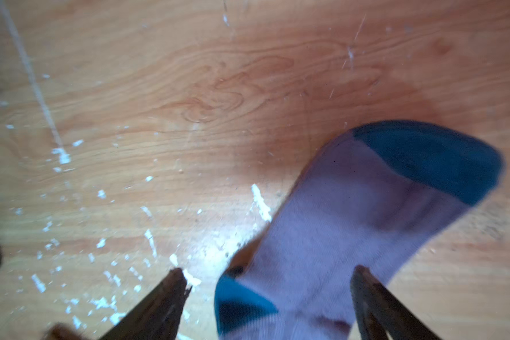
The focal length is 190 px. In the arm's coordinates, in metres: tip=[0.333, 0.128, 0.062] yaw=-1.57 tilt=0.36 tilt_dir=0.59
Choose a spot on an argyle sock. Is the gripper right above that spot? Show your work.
Argyle sock: at (399, 176)
Going straight down, the gripper lands at: (279, 234)
Gap right in the image ≈ 0.069 m
Gap up in the image ≈ 0.042 m
Image right, in the arm's axes = (cos(yaw), sin(yaw)) = (cos(-1.57), sin(-1.57)) = (0.001, -1.000)
Image up, in the arm's axes = (-sin(yaw), cos(yaw)) = (1.000, 0.001)
Move = gap right * image right + gap up * image up = 0.069 * (0.001, -1.000) + 0.042 * (1.000, 0.001) = (0.042, -0.069) m
Target = tip + move = (0.333, 0.128) + (0.042, -0.069) = (0.375, 0.059) m
Distance to move = sqrt(0.042^2 + (-0.069)^2) = 0.081 m
Lined up (within 0.02 m)? 0.081 >= 0.02, so no
